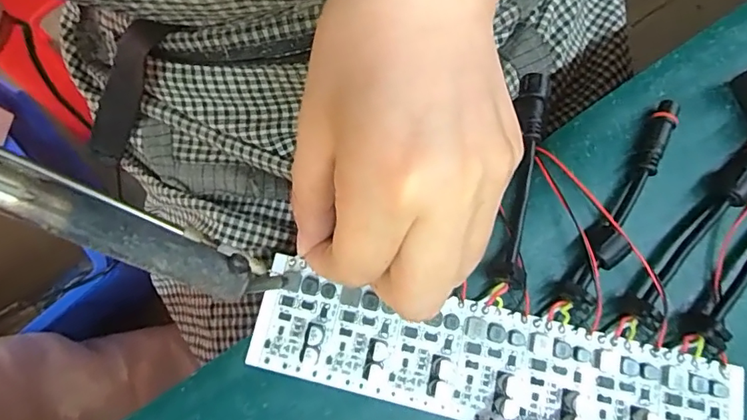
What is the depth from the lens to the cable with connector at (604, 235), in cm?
19.4
